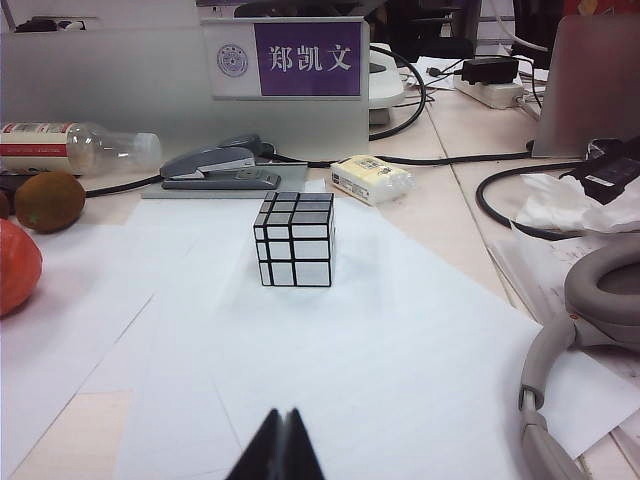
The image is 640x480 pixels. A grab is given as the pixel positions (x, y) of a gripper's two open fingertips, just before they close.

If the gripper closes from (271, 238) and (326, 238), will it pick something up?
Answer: No

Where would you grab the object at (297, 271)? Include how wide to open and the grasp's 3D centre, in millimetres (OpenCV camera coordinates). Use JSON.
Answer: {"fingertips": [[251, 239], [346, 239]], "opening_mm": 79, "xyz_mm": [-22, 1, 375]}

